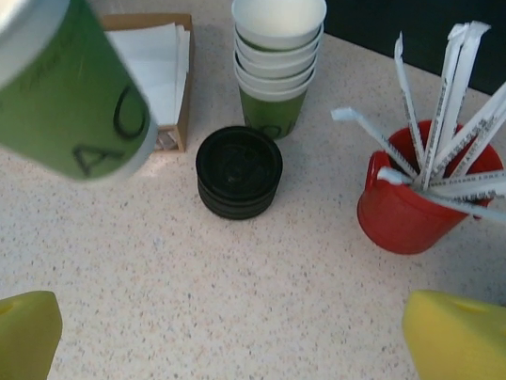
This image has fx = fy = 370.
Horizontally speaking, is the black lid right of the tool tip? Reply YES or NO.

YES

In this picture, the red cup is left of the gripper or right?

The red cup? right.

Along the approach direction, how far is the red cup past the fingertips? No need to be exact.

Approx. 219 mm.

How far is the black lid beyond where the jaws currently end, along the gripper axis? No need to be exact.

302 mm ahead.

